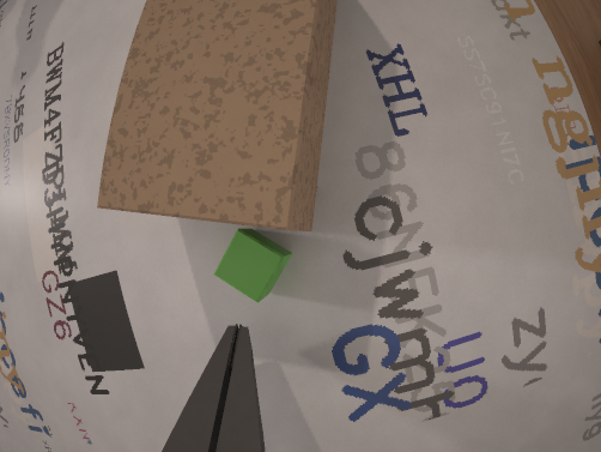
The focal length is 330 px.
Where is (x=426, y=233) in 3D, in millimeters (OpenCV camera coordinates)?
(53, 3, 133)

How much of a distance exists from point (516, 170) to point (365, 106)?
2.96 inches

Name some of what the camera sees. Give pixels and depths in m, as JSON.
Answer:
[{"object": "cube", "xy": [253, 264], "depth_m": 0.122}, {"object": "box", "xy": [230, 72], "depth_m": 0.087}]

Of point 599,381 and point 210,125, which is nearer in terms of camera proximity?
point 210,125

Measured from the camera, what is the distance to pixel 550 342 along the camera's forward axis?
0.405ft

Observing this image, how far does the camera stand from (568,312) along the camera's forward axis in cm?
12.2

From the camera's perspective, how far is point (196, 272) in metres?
0.147

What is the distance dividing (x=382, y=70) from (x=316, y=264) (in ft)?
0.302

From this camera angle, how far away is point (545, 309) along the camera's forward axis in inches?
4.90

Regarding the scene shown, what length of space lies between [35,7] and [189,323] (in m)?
0.288

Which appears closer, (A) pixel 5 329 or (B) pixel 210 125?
(B) pixel 210 125

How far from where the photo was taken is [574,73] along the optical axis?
2.871ft

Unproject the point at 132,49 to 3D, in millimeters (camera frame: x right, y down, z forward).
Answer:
(-57, -60, 92)

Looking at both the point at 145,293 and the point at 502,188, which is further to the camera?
the point at 145,293

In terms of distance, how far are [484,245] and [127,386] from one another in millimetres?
194

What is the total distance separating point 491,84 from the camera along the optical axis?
0.130 m

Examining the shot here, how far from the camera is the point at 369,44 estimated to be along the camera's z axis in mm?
138

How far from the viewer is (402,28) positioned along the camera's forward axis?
0.446 ft
